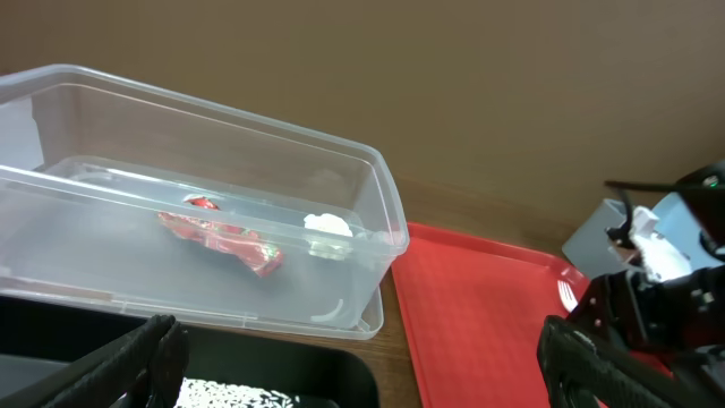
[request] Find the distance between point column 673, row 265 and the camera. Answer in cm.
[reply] 33.3 cm
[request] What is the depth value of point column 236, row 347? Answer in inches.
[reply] 9.1 in
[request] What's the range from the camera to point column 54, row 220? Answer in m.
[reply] 0.215 m
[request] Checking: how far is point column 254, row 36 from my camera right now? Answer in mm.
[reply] 510 mm
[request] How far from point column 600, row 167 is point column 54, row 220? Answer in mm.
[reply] 773 mm
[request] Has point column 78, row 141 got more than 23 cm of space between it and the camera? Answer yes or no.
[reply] yes
